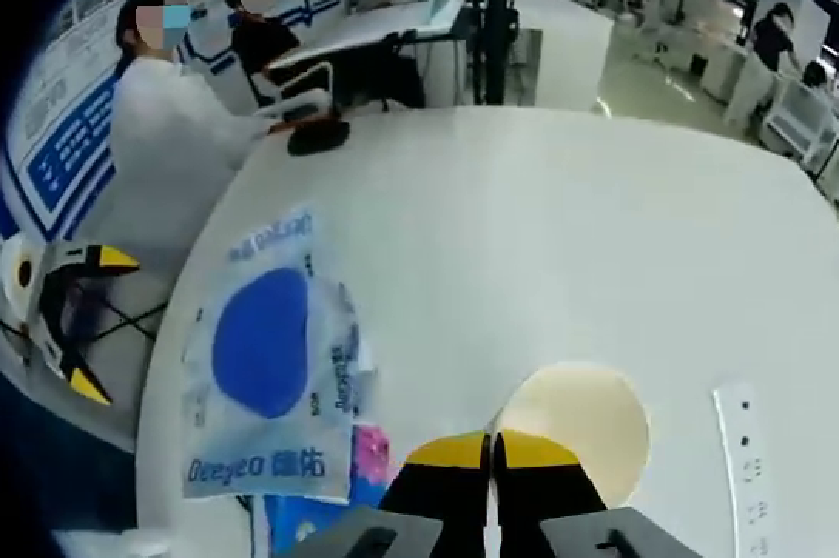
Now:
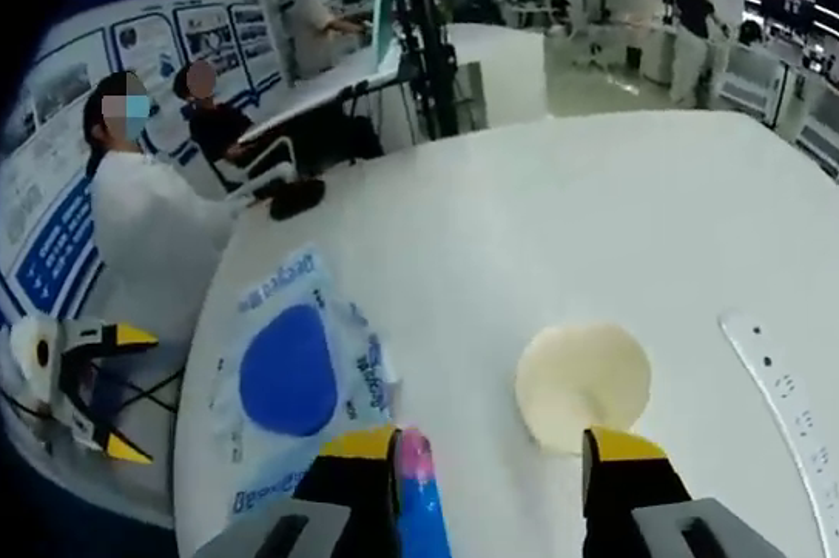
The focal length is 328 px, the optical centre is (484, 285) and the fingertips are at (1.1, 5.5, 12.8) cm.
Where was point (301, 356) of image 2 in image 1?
[278, 327]
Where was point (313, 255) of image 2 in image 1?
[313, 216]
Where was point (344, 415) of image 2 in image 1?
[308, 408]
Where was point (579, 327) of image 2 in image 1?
[580, 370]
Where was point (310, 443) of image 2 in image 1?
[271, 429]
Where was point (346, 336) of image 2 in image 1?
[327, 318]
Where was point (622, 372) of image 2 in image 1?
[618, 433]
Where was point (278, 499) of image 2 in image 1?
[230, 482]
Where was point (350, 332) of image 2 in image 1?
[333, 315]
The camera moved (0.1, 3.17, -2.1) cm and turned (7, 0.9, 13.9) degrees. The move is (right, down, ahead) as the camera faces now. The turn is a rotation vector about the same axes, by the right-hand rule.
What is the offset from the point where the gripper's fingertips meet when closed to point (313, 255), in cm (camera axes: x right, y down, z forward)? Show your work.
In image 1: (313, 216)
Lens distortion: noticeable, but triangulation still works here
Corrected for the turn = (313, 216) rotated by (-7, -0.9, -13.9) degrees = (301, 300)
Parallax in y = 300 - 255 = 45 px
Pixels from centre = 300 - 285 = 15 px
Depth = (focal length * move down - pixels from centre * move ahead) / parallax = (328 * 3.17 - 15 * (-2.1)) / 45 = (1039.76 - (-31.5)) / 45 = 1071.26 / 45 = 23.8 cm
Right of the camera ~ -13.8 cm
Down from the camera ~ -2.5 cm
From the fingertips = (right, down, depth) - fingertips = (-13.8, -2.5, 23.8) - (1.1, 5.5, 12.8) = (-14.9, -8.0, 11.0) cm
If I closed now, would that point be between the fingertips? no
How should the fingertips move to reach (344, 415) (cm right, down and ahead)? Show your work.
In image 1: (308, 408)
Lens distortion: too large to triangulate
Depth by eye ~ 15.3 cm
Right of the camera ~ -7.5 cm
Down from the camera ~ 6.9 cm
From the fingertips = (right, down, depth) - fingertips = (-7.5, 6.9, 15.3) - (1.1, 5.5, 12.8) = (-8.6, 1.4, 2.5) cm
If I closed now, would that point be between the fingertips? no
